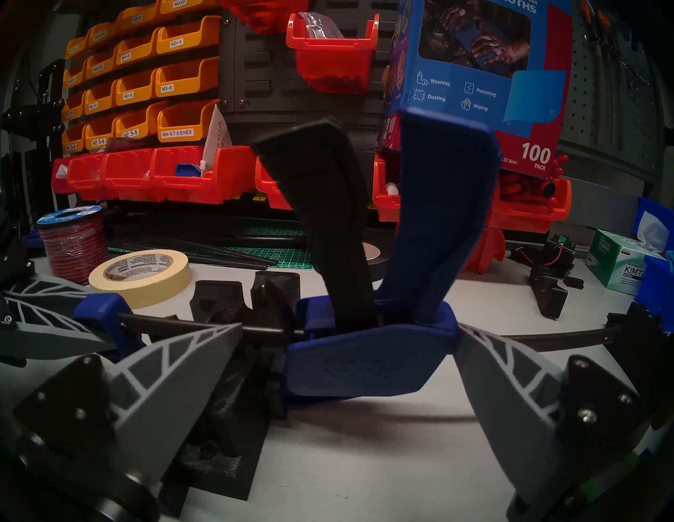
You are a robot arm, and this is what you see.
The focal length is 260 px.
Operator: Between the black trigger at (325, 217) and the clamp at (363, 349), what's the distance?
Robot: Approximately 5.7 cm
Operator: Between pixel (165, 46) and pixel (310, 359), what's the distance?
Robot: Approximately 52.8 cm
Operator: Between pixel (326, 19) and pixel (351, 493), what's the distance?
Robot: Approximately 46.4 cm
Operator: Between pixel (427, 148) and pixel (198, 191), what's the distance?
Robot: Approximately 33.4 cm
